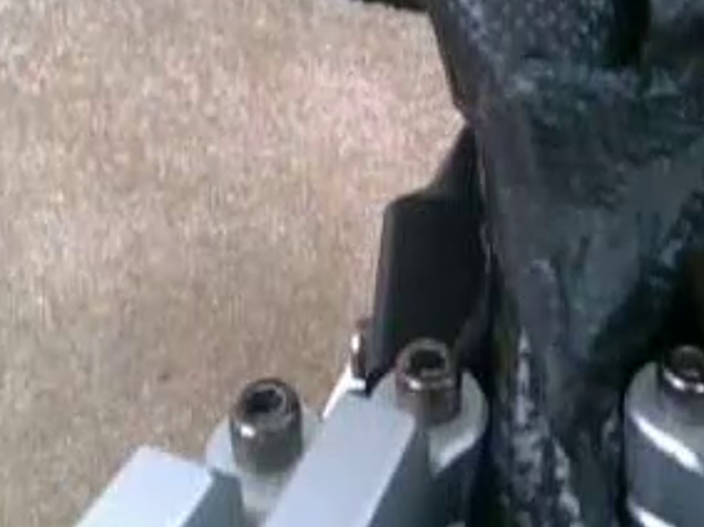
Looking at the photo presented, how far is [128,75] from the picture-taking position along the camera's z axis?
481mm

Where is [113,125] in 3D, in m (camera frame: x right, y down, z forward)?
(-0.132, -0.059, 0.466)

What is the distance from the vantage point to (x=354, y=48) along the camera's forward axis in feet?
1.778

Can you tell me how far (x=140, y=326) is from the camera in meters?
0.426

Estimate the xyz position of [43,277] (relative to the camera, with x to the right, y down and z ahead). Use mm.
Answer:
(-151, 4, 422)

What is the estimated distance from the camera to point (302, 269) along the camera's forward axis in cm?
46.7

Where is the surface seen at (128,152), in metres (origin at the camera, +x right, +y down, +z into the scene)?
(-0.122, -0.047, 0.463)

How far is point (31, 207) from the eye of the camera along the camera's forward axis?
43.4 centimetres

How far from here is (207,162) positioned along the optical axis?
475 mm

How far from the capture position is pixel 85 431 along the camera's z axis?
1.310ft

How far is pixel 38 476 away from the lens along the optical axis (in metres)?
0.386

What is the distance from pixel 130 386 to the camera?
16.30 inches
